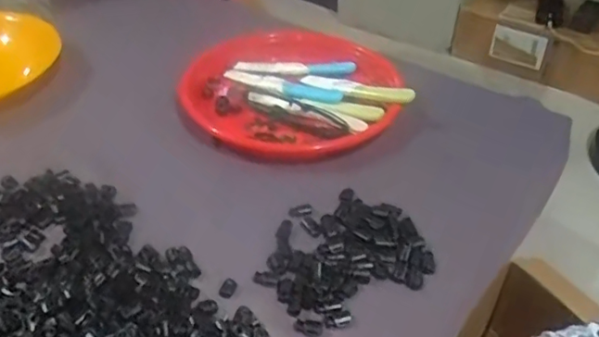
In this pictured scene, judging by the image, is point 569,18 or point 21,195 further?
point 569,18

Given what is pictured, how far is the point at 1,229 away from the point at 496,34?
64.94 inches

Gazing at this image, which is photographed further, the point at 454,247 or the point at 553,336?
the point at 454,247

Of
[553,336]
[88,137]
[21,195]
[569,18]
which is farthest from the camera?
[569,18]

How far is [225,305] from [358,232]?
13.6 cm

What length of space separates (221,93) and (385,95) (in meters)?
0.203

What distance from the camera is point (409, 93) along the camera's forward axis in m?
0.650

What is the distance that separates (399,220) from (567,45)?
146.3 centimetres

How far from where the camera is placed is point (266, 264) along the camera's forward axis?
0.497 meters

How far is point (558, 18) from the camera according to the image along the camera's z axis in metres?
1.682

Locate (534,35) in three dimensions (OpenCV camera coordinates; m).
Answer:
(0.723, -0.409, 1.766)

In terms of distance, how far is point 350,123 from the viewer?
64.9 cm

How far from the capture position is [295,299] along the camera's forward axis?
465 mm

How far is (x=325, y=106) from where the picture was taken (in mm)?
669

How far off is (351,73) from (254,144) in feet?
0.729

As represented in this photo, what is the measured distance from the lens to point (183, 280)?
0.477m

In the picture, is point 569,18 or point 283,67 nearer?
point 283,67

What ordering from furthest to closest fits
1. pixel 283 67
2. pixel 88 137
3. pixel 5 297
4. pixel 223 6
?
pixel 223 6
pixel 283 67
pixel 88 137
pixel 5 297

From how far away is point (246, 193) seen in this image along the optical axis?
0.558m

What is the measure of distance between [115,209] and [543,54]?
1.625 m

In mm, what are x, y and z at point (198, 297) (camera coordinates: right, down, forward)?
(-81, 104, 463)

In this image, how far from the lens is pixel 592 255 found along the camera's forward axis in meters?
1.321

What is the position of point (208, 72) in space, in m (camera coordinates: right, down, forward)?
(-0.116, -0.122, 0.727)
